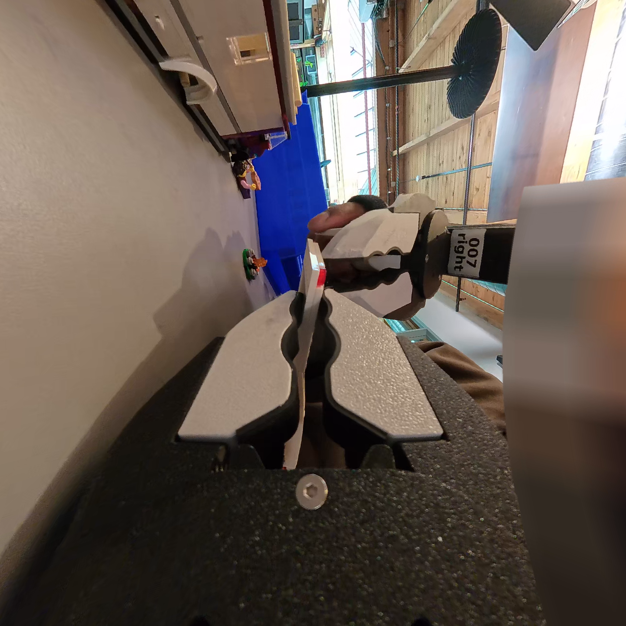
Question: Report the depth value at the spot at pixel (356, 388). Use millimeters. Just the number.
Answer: 75

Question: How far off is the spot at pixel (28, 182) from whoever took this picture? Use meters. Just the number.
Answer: 0.060

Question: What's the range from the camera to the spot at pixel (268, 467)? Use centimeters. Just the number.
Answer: 12.8

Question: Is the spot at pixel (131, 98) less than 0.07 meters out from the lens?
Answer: No

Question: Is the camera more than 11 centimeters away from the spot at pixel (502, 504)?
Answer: No

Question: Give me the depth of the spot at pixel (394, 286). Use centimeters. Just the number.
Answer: 18.4

